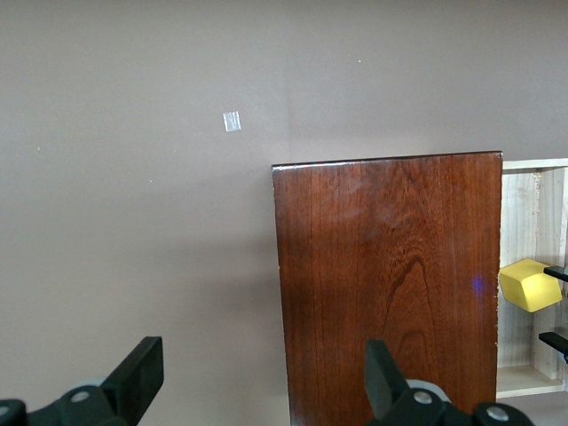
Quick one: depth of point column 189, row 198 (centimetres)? Approx. 57.4 centimetres.
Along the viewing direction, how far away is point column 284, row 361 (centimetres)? Approx. 62.3 centimetres.
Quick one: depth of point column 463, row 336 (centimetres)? Approx. 40.7 centimetres.
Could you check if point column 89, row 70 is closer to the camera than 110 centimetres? Yes.
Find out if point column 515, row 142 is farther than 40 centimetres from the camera Yes.
